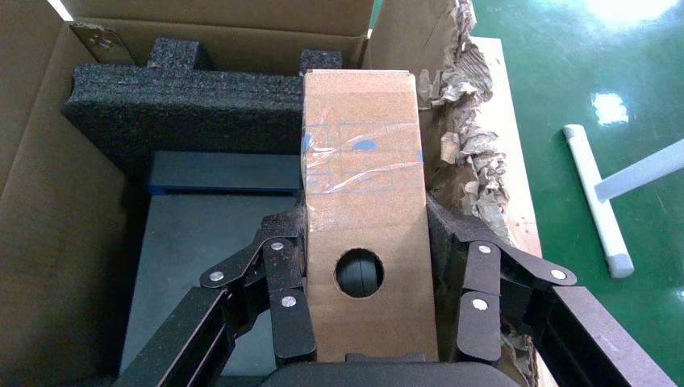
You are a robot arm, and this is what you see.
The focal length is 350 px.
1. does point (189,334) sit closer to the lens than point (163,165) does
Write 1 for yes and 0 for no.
1
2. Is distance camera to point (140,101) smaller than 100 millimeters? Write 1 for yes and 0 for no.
0
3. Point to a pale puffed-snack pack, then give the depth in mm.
I can't see the pale puffed-snack pack here.
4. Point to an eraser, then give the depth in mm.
No eraser in view, so I can't say.
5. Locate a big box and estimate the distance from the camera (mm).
(48,210), 278 millimeters
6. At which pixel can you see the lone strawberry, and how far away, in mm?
This photo doesn't show any lone strawberry.
